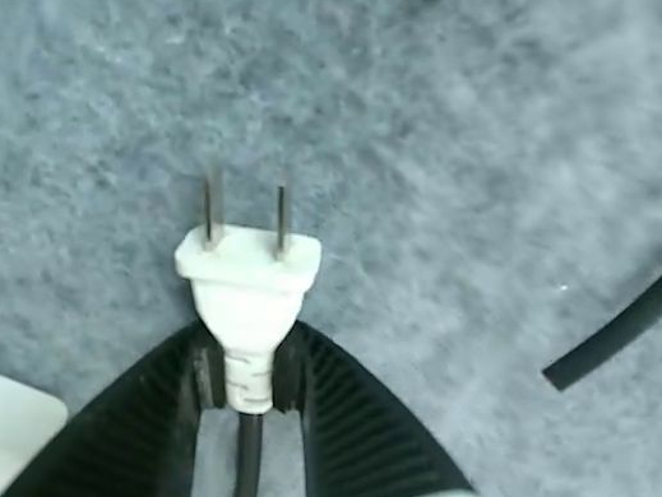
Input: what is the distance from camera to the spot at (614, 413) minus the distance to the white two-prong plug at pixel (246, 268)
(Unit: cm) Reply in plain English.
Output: The spot at (614, 413) is more remote from the camera than the white two-prong plug at pixel (246, 268) by 4 centimeters.
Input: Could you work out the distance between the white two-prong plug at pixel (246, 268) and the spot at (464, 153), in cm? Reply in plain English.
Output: Straight-line distance, the white two-prong plug at pixel (246, 268) to the spot at (464, 153): 5 centimeters.
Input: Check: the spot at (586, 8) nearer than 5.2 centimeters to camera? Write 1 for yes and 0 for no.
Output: 0
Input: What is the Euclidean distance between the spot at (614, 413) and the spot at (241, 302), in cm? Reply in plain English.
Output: A string stretched from the spot at (614, 413) to the spot at (241, 302) would measure 9 centimeters.
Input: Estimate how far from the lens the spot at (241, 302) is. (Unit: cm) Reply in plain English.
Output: Relative to the camera, the spot at (241, 302) sits at a depth of 11 centimeters.
